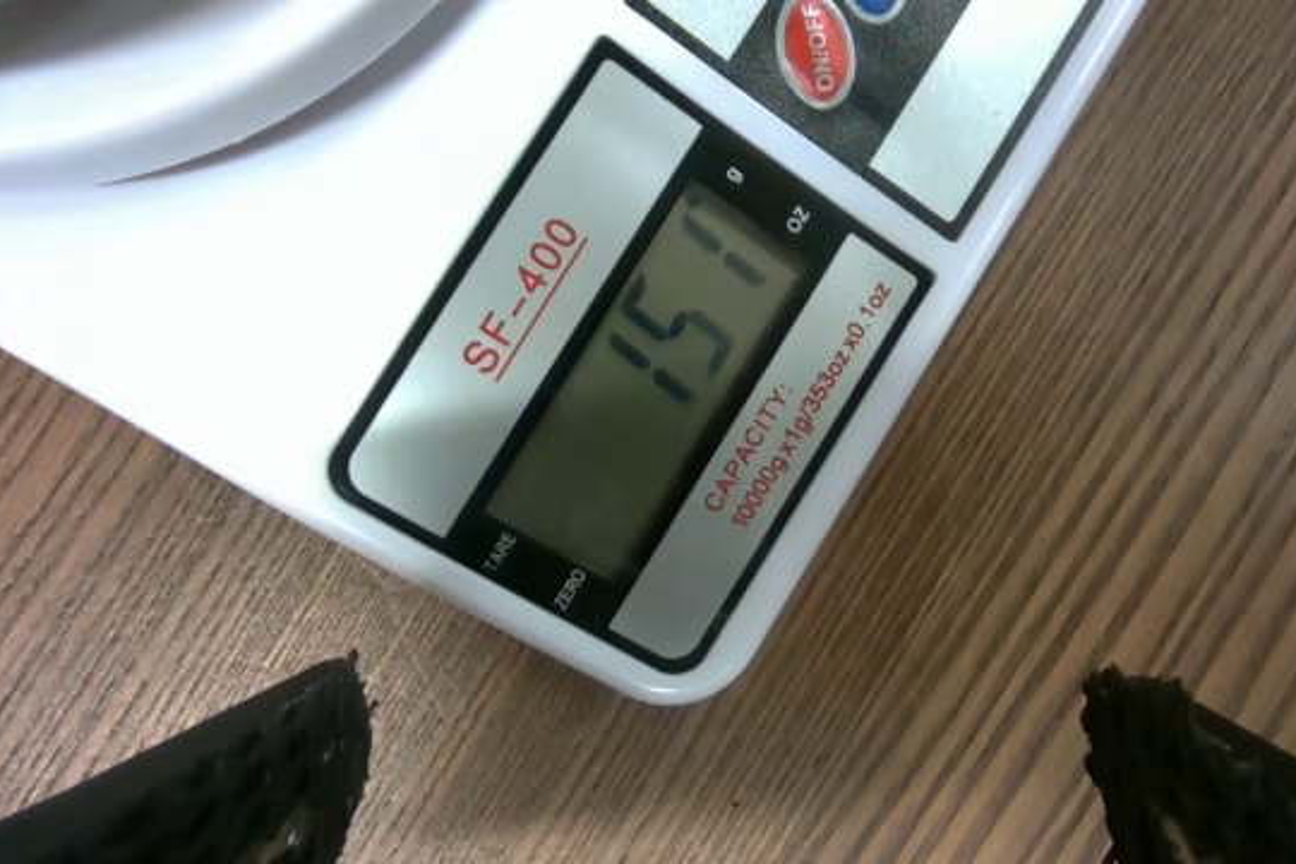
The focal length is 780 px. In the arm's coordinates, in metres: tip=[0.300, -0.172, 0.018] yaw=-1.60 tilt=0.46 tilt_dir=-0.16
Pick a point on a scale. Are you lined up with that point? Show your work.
Scale: at (536, 315)
Where the gripper would land: (736, 674)
Error right in the image ≈ -0.026 m
Error up in the image ≈ 0.048 m
Image right, in the arm's axes = (cos(yaw), sin(yaw)) = (cos(-1.60), sin(-1.60)) = (-0.029, -1.000)
Image up, in the arm's axes = (-sin(yaw), cos(yaw)) = (1.000, -0.029)
Move = error right × image right + error up × image up = -0.026 × (-0.029, -1.000) + 0.048 × (1.000, -0.029) = (0.049, 0.025) m
Goal = tip + move = (0.300, -0.172) + (0.049, 0.025) = (0.349, -0.147) m
Distance to move = √(0.049² + 0.025²) = 0.055 m
Lined up (within 0.02 m)? 0.055 ≥ 0.02, so no
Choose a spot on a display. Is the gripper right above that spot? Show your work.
Display: at (675, 344)
Where the gripper would land: (736, 674)
Error right in the image ≈ -0.008 m
Error up in the image ≈ 0.046 m
Image right, in the arm's axes = (cos(yaw), sin(yaw)) = (cos(-1.60), sin(-1.60)) = (-0.029, -1.000)
Image up, in the arm's axes = (-sin(yaw), cos(yaw)) = (1.000, -0.029)
Move = error right × image right + error up × image up = -0.008 × (-0.029, -1.000) + 0.046 × (1.000, -0.029) = (0.046, 0.007) m
Goal = tip + move = (0.300, -0.172) + (0.046, 0.007) = (0.346, -0.165) m
Distance to move = √(0.046² + 0.007²) = 0.047 m
Lined up (within 0.02 m)? 0.047 ≥ 0.02, so no
